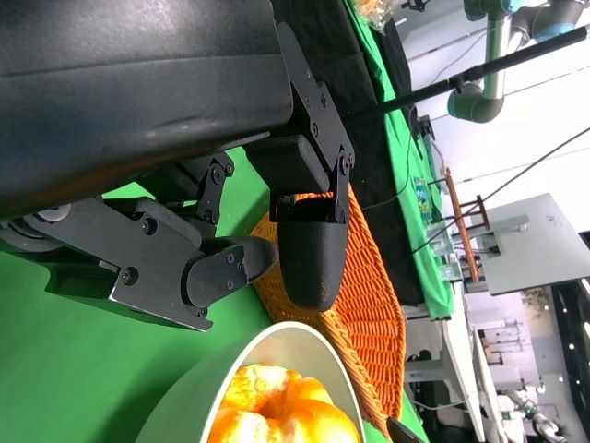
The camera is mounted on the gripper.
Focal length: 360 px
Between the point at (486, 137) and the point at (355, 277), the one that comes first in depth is the point at (355, 277).
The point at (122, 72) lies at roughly 60 mm from the camera.
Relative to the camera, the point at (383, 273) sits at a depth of 489 mm.
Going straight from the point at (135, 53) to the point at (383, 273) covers 460 mm.
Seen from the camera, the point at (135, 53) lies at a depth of 61 mm.
